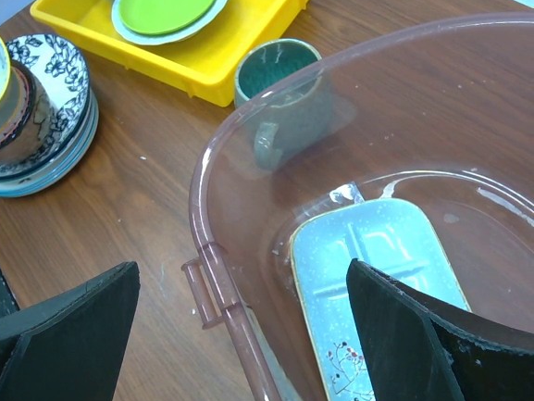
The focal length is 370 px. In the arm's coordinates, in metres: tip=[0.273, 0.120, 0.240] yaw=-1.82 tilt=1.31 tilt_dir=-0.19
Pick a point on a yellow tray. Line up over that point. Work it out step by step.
Yellow tray: pixel (185, 70)
Going straight down, the gripper lands at: (290, 338)
Gap right in the image: about -0.104 m
Gap up in the image: about 0.298 m
Image right, in the arm's axes = (cos(yaw), sin(yaw)) = (cos(-1.82), sin(-1.82)) = (-0.247, -0.969)
Image up, in the arm's axes = (-sin(yaw), cos(yaw)) = (0.969, -0.247)
Move = gap right * image right + gap up * image up = -0.104 * (-0.247, -0.969) + 0.298 * (0.969, -0.247) = (0.314, 0.027) m
Goal = tip + move = (0.273, 0.120) + (0.314, 0.027) = (0.587, 0.147) m
Distance to move = sqrt(0.314^2 + 0.027^2) = 0.315 m
Lined up to begin with (within 0.02 m)? 0.315 >= 0.02, so no
